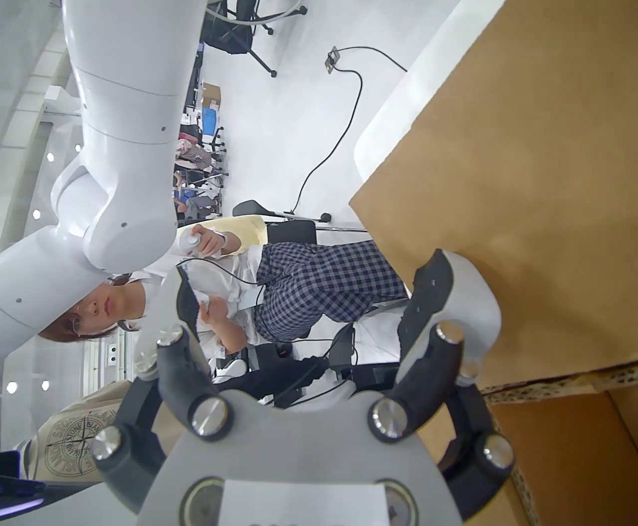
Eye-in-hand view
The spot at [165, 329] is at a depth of 0.080 metres.
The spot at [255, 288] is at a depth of 0.801 metres.
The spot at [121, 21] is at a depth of 0.146 metres.
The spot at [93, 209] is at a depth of 0.231 metres.
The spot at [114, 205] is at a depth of 0.229 metres.
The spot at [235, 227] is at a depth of 1.005 metres.
